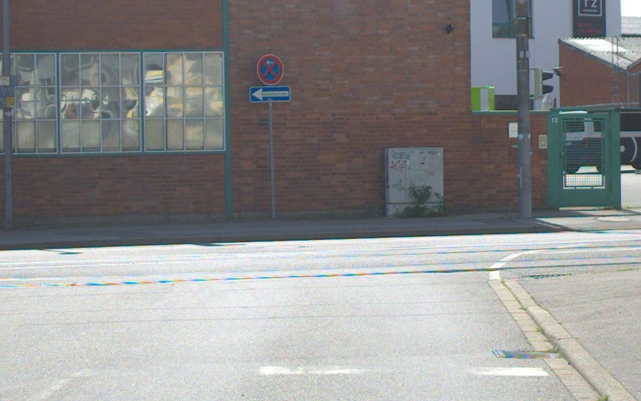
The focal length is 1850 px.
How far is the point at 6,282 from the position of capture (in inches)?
829

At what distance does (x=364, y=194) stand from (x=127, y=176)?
4.75 meters

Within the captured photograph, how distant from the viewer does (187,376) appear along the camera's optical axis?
478 inches

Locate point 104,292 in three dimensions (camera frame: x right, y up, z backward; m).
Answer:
(-2.23, -0.95, -19.18)

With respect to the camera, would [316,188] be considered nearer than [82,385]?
No

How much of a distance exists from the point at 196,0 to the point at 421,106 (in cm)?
500

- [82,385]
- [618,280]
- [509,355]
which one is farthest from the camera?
[618,280]

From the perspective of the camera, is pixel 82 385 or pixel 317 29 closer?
pixel 82 385

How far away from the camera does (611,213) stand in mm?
36902

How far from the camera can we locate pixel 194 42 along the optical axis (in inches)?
1436

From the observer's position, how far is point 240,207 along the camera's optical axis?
36747 mm

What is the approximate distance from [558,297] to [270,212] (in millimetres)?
19698

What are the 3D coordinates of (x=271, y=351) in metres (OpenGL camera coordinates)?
(-0.36, -1.09, -13.50)

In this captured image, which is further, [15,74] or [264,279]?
[15,74]

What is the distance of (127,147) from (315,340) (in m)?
22.5

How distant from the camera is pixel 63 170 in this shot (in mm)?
36110

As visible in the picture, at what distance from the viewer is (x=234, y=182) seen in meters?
36.7

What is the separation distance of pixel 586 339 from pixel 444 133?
23.9 metres

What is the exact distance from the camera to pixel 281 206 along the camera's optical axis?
36.9m

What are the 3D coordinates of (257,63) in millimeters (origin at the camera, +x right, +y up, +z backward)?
(-1244, 2690, -36694)

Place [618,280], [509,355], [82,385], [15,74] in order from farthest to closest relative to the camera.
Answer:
[15,74] > [618,280] > [509,355] > [82,385]

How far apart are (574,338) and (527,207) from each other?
24.1 meters

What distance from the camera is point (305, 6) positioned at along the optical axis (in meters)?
36.8
